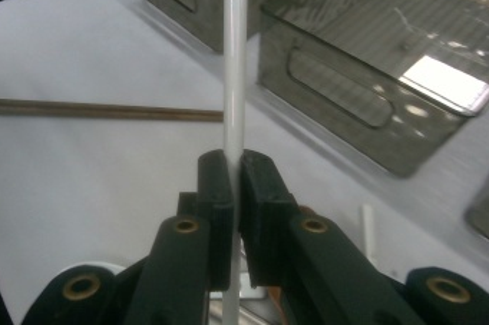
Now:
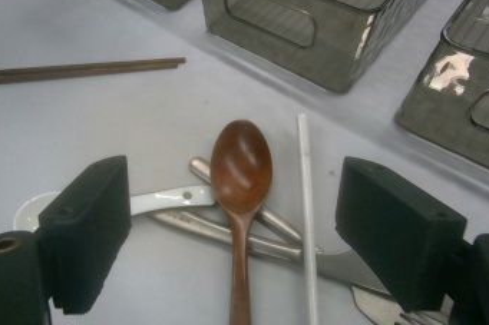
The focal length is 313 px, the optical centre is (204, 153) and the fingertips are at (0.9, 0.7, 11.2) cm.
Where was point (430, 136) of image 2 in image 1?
out of view
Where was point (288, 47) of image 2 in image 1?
[355, 124]
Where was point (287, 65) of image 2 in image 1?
[348, 138]
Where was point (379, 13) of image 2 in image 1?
[473, 115]
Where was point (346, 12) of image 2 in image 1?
[434, 106]
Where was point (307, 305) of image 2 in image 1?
out of view
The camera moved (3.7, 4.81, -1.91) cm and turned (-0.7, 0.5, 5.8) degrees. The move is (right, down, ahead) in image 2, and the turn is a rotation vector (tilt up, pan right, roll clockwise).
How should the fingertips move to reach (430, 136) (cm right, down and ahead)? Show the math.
Match in image 1: out of view, so can't triangulate
Depth by eye ≈ 21.1 cm
Right of the camera ≈ 15.4 cm
Down from the camera ≈ -1.1 cm
Offset = (right, down, depth) - fingertips = (15.4, -1.1, 21.1) - (0.9, 0.7, 11.2) = (14.5, -1.8, 9.9) cm
Is that point where the fingertips would close? no
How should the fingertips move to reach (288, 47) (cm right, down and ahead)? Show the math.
Match in image 1: (355, 124)
Lens distortion: small
With the camera's turn undone = (355, 124) rotated by (0.7, -0.5, -5.8) degrees = (348, 105)
Disparity in x = 348 - 288 = 60 px
Pixels from centre = 348 - 204 = 144 px
Depth = (focal length * move right - pixels from centre * move ahead) / disparity = (313 * 3.7 - 144 * (-1.91)) / 60 = (1158.1 - (-275.04)) / 60 = 1433.14 / 60 = 23.9 cm
Right of the camera = (x - centre x) * depth / focal length = (288 - 204) * 23.9 / 313 = 6.4 cm
Down from the camera = (y - centre y) * depth / focal length = (47 - 153) * 23.9 / 313 = -8.1 cm
Offset = (right, down, depth) - fingertips = (6.4, -8.1, 23.9) - (0.9, 0.7, 11.2) = (5.5, -8.8, 12.7) cm
Is that point where the fingertips would close? no
